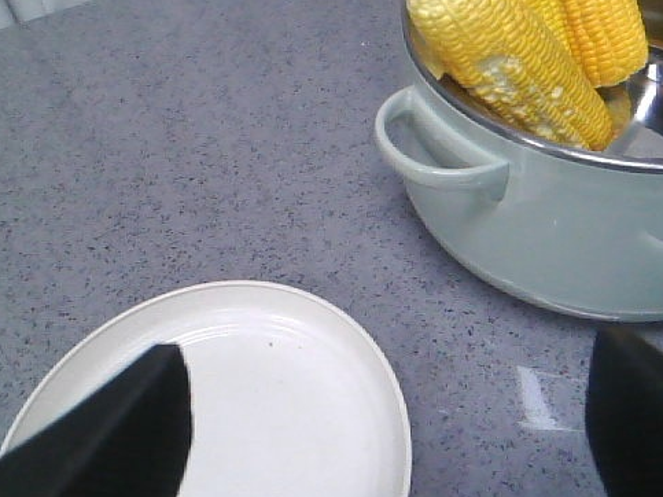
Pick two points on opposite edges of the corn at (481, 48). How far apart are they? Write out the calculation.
Actual size ~ 4.5 cm
Edges: (453, 77), (525, 5)
Size in pixels = sqrt((525 - 453)**2 + (77 - 5)**2) = 102 px
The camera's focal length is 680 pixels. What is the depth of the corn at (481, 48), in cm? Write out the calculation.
Depth = focal length * actual size / size in pixels = 680 * 4.5 / 102 = 30.0 cm
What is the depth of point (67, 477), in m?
0.074
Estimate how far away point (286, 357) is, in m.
0.374
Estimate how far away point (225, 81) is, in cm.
55.6
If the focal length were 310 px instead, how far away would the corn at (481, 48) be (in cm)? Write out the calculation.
Depth = focal length * actual size / size in pixels = 310 * 4.5 / 102 = 13.7 cm
